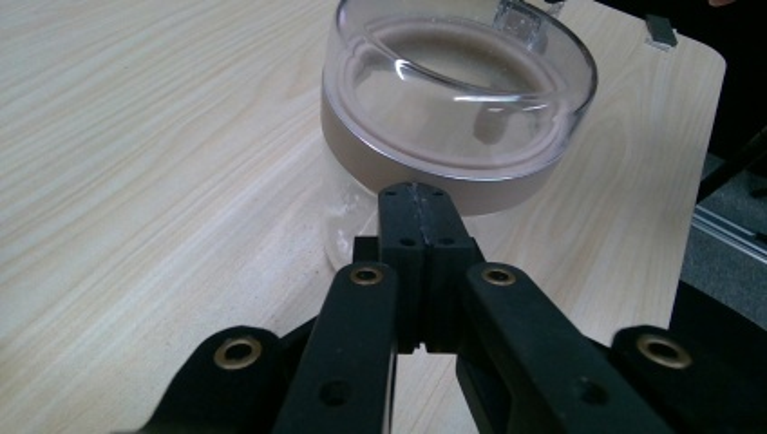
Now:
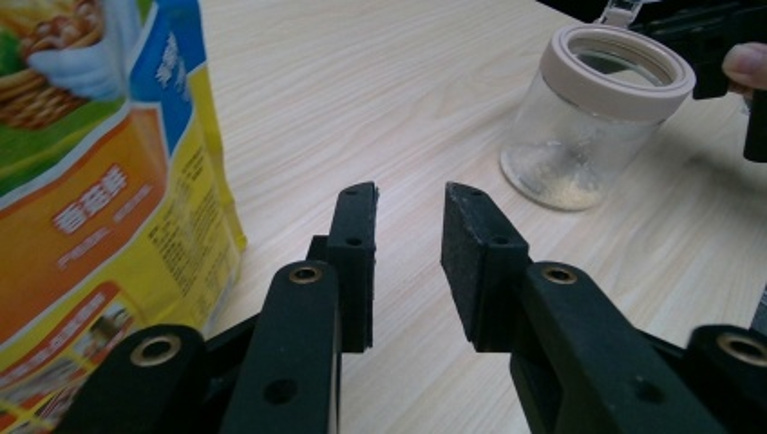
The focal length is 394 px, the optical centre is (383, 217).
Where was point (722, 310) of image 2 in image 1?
[636, 302]
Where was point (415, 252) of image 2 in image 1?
[250, 300]
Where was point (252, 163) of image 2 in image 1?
[11, 205]
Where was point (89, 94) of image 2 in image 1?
out of view
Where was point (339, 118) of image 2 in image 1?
[152, 117]
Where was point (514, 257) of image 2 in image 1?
on the gripper
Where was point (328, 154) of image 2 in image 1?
[132, 173]
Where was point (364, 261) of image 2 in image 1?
on the gripper
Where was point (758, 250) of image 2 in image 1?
[670, 215]
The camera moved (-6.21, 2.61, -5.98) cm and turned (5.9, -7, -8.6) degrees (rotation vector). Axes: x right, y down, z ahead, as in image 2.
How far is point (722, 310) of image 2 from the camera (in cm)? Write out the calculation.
Match in image 1: (636, 302)
Lens distortion: small
With the camera's turn undone = (636, 302) rotated by (-5.9, 7, 8.6) degrees = (699, 402)
Disparity in y = 402 - 310 = 92 px
Pixels from centre = 402 - 217 = 185 px
Depth = (focal length * move down - pixels from centre * move ahead) / disparity = (394 * 2.61 - 185 * (-5.98)) / 92 = (1028.34 - (-1106.3)) / 92 = 2134.64 / 92 = 23.2 cm
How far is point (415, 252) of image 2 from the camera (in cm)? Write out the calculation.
Match in image 1: (250, 300)
Lens distortion: small
With the camera's turn undone = (250, 300) rotated by (-5.9, 7, 8.6) degrees = (285, 322)
Disparity in x = 285 - 415 = -130 px
Pixels from centre = 285 - 383 = -98 px
Depth = (focal length * move right - pixels from centre * move ahead) / disparity = (394 * (-6.21) - (-98) * (-5.98)) / (-130) = (-2446.74 - 586.04) / (-130) = -3032.78 / (-130) = 23.3 cm
